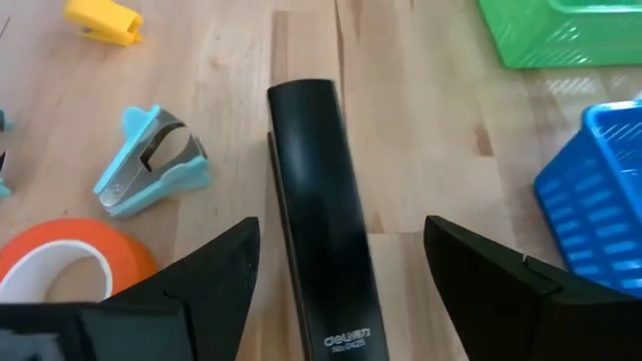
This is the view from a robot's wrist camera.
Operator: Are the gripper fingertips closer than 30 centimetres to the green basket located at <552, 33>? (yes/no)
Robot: yes
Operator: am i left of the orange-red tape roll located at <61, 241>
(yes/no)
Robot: no
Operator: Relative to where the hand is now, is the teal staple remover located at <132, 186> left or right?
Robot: left
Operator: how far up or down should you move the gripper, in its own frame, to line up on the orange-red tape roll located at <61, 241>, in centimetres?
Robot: 1.5 centimetres down
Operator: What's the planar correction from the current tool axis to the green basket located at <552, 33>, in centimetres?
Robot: 12.0 centimetres right, 6.8 centimetres up
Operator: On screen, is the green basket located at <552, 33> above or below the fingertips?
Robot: above
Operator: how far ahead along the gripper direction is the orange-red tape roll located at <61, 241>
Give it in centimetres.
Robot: 1.9 centimetres
